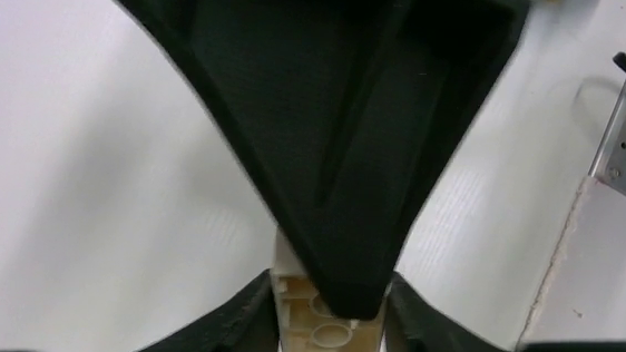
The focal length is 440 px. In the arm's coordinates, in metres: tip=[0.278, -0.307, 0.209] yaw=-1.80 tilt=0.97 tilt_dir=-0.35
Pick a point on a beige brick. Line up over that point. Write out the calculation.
Beige brick: pixel (323, 341)
Where the gripper would land: (330, 279)
Offset right in the image ≈ -0.004 m
Offset up in the image ≈ -0.019 m
Image right, in the arm's axes = (cos(yaw), sin(yaw)) = (cos(-1.80), sin(-1.80)) = (-0.227, -0.974)
Image up, in the arm's axes = (-sin(yaw), cos(yaw)) = (0.974, -0.227)
Move = offset right · image right + offset up · image up = -0.004 · (-0.227, -0.974) + (-0.019) · (0.974, -0.227) = (-0.018, 0.008) m
Goal = tip + move = (0.278, -0.307) + (-0.018, 0.008) = (0.260, -0.299) m
Distance to move = √((-0.018)² + 0.008²) = 0.01970 m
Lined up before moving (within 0.02 m)? 0.01970 < 0.02, so yes
